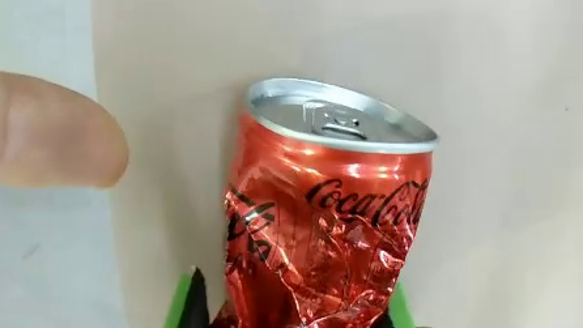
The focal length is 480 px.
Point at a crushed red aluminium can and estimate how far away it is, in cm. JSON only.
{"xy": [324, 199], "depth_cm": 10.4}
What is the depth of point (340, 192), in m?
0.103
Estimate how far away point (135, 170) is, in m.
0.149
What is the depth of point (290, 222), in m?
0.108
